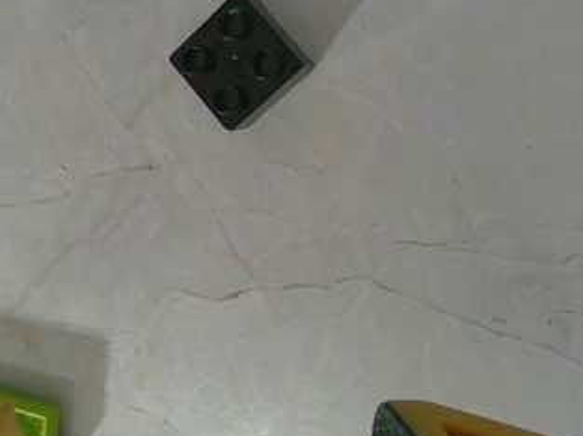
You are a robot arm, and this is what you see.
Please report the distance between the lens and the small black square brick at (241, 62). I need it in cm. 22.7 cm
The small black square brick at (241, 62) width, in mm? 33 mm
